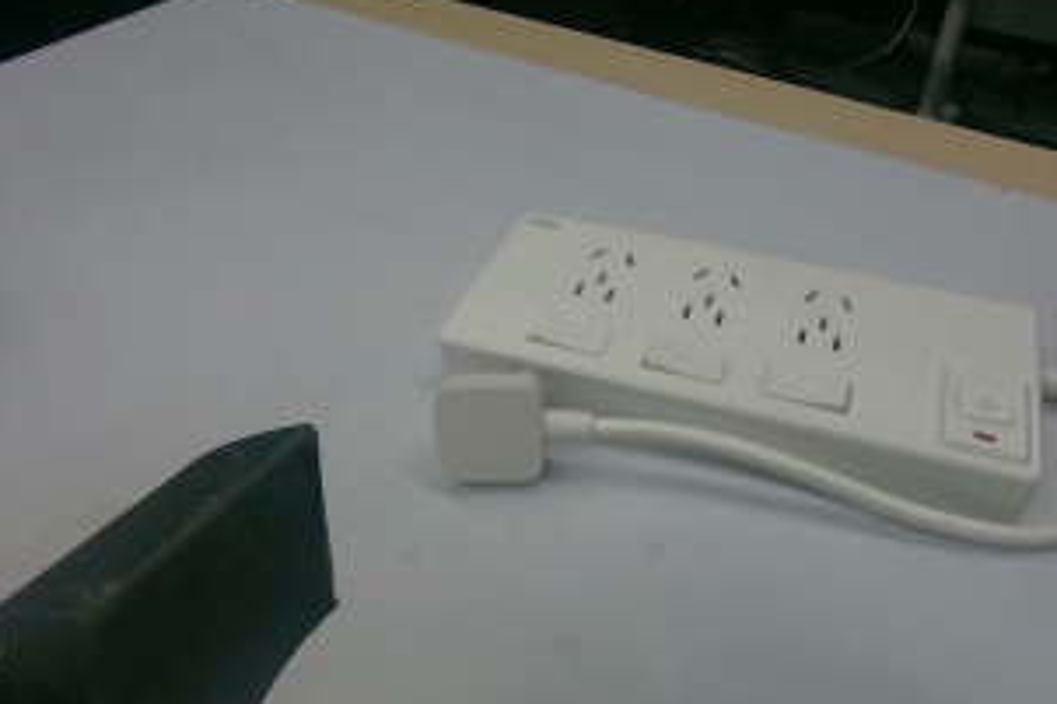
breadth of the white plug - 3.6 cm.
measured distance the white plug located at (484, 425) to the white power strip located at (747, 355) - 9.6 cm.
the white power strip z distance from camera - 27.5 cm.
